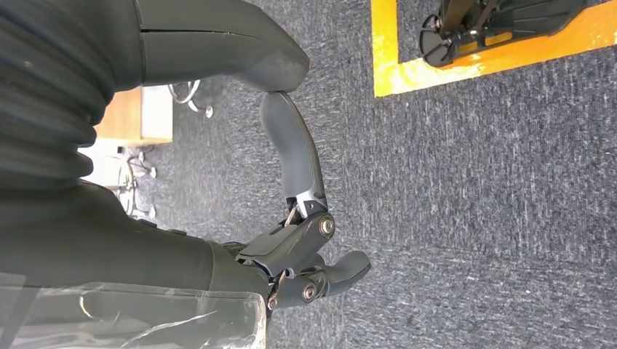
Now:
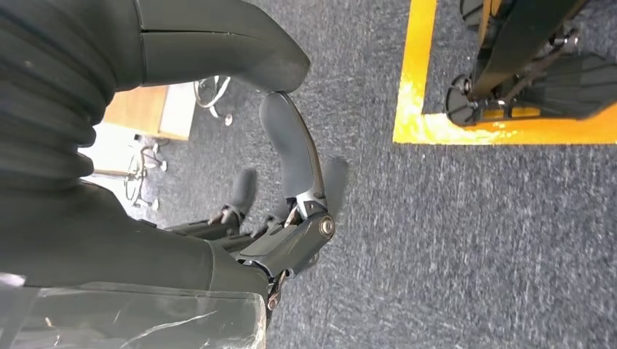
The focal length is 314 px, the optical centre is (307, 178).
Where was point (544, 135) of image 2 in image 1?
[519, 58]
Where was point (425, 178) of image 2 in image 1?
[412, 125]
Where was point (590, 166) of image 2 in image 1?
[567, 77]
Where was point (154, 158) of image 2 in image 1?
[142, 165]
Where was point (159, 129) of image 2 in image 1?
[141, 135]
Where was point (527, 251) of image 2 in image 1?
[520, 173]
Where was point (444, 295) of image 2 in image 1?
[449, 233]
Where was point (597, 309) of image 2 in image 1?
[593, 211]
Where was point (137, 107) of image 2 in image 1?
[114, 117]
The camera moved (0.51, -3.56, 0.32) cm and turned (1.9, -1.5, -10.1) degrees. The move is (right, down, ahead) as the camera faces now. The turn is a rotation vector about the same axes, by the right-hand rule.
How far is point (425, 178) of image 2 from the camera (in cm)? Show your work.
Same point in image 1: (412, 125)
Lens distortion: small
With the camera's turn undone = (412, 125) rotated by (-1.9, 1.5, 10.1) degrees = (428, 155)
Shift in y = 155 - 178 = -23 px
Pixels from centre = 155 - 178 = -23 px
Depth = (focal length · move down - pixels from centre · move ahead) / shift = (314 · (-3.56) - (-23) · 0.32) / (-23) = (-1117.84 - (-7.36)) / (-23) = -1110.48 / (-23) = 48.3 cm
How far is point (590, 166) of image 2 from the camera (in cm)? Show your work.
Same point in image 1: (567, 77)
Lens distortion: small
With the camera's turn undone = (567, 77) rotated by (-1.9, 1.5, 10.1) degrees = (592, 135)
Shift in y = 135 - 166 = -31 px
Pixels from centre = 135 - 178 = -43 px
Depth = (focal length · move down - pixels from centre · move ahead) / shift = (314 · (-3.56) - (-43) · 0.32) / (-31) = (-1117.84 - (-13.76)) / (-31) = -1104.08 / (-31) = 35.6 cm
